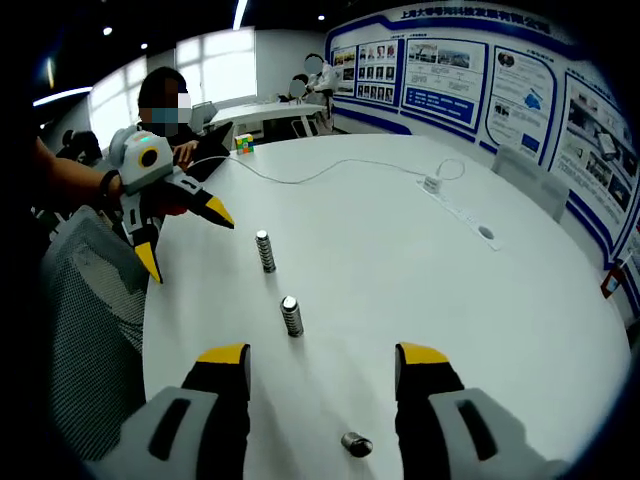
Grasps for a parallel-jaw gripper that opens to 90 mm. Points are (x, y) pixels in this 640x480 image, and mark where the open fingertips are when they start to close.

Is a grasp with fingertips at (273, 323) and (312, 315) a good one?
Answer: Yes

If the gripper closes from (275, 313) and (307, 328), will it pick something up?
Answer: Yes

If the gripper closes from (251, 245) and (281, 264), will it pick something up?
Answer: Yes

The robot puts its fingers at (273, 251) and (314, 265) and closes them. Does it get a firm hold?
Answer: No

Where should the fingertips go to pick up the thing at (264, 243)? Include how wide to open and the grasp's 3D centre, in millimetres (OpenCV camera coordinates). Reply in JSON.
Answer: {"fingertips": [[251, 257], [281, 250]], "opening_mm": 37, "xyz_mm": [-69, 8, 245]}

